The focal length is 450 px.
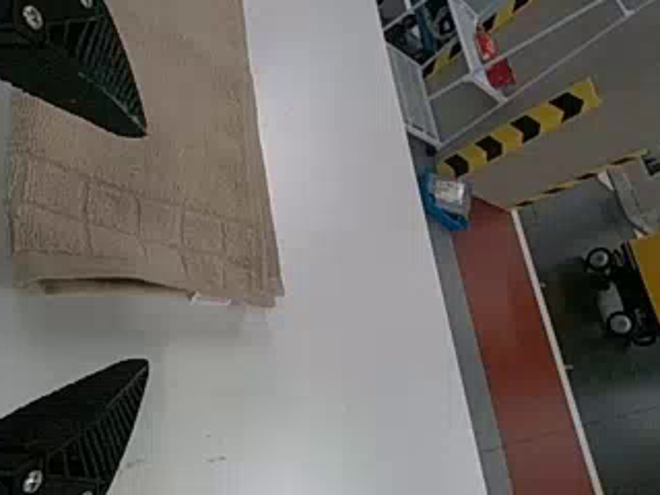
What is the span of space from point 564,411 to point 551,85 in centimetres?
169.6

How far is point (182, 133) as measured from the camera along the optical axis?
12.16 inches

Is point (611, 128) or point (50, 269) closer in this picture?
point (50, 269)

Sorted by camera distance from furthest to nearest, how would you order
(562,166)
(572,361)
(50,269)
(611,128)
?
(572,361) → (562,166) → (611,128) → (50,269)

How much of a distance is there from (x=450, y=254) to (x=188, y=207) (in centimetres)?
204.5

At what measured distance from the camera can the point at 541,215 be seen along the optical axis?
3.389 m

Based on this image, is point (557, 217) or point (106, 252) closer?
point (106, 252)

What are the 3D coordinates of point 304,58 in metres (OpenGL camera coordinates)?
(-0.027, 0.193, -0.455)

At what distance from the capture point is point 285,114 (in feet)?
1.325

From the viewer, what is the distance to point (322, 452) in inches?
11.95

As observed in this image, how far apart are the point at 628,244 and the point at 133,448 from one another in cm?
406.9

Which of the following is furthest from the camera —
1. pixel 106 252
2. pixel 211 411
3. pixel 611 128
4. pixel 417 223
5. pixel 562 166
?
pixel 562 166

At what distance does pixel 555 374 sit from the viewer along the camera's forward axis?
8.342ft

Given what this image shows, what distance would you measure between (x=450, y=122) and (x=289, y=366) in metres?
2.271

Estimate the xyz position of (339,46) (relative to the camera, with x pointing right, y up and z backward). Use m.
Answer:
(0.010, 0.232, -0.513)

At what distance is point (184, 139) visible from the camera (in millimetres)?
309

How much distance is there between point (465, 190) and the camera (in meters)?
2.189

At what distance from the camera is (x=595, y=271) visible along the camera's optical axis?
11.939ft

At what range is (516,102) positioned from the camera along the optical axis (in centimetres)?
212.6

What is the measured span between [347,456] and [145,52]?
32.0 centimetres

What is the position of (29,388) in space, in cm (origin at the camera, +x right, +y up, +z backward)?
(-14.0, -6.6, -20.5)

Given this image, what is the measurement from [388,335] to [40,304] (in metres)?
0.266

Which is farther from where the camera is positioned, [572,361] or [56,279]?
[572,361]
